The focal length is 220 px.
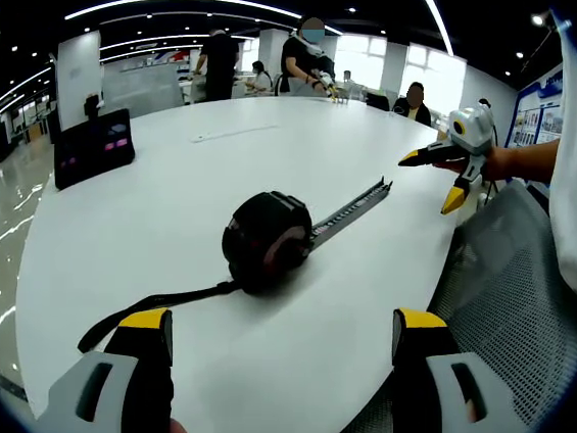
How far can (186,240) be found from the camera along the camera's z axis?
0.247 m

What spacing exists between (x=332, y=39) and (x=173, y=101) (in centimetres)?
630.7

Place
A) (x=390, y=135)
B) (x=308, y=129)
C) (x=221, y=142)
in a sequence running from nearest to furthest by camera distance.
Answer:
(x=221, y=142) → (x=308, y=129) → (x=390, y=135)

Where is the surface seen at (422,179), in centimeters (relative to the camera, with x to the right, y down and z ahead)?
(34.9, -9.6, 48.2)

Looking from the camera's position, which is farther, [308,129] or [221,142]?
[308,129]

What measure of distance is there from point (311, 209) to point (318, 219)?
22 millimetres

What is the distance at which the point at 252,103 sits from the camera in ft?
3.265

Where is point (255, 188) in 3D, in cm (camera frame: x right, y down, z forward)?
(-5.4, -4.6, 35.3)

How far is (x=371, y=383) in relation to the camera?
13.8 centimetres

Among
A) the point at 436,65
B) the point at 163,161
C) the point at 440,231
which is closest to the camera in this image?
the point at 440,231

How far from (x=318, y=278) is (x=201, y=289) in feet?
0.404

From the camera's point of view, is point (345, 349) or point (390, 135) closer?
point (345, 349)

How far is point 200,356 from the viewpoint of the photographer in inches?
5.64

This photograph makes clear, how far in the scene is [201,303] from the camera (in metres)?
0.184

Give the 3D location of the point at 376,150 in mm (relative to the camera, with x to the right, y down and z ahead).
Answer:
(264, -198, 593)

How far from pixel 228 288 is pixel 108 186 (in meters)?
0.349

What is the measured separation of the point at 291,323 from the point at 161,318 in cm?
12.8

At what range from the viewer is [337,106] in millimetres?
1223

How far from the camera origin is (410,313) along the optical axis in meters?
0.096

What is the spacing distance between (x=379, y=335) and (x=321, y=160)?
0.382 m

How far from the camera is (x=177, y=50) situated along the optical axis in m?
4.589

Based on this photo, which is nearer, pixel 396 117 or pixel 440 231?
pixel 440 231

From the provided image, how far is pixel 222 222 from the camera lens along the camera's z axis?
281 mm
